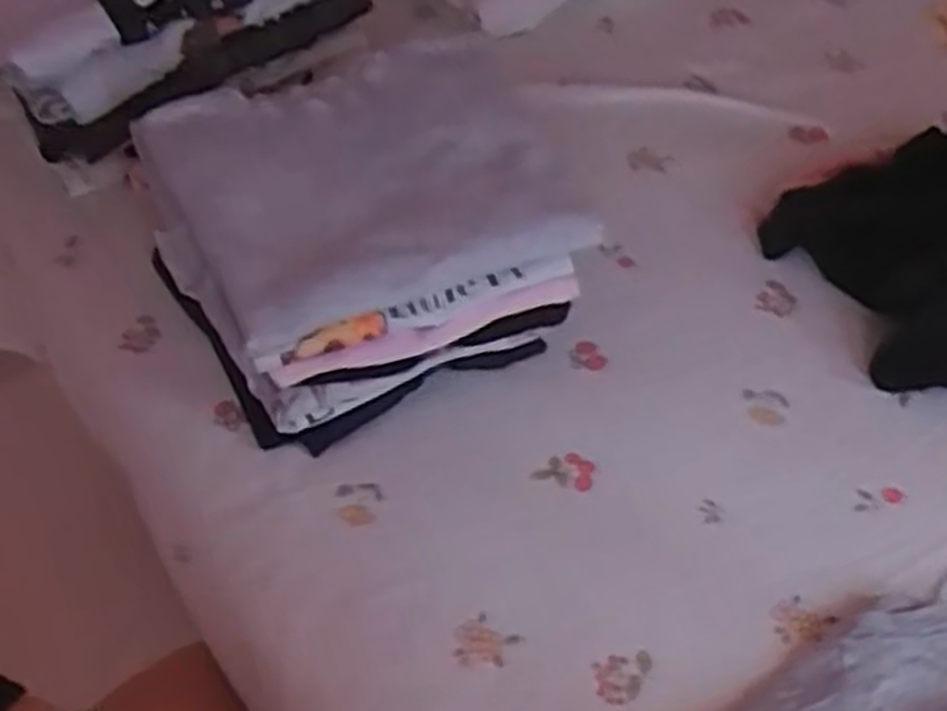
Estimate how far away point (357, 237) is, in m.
0.614
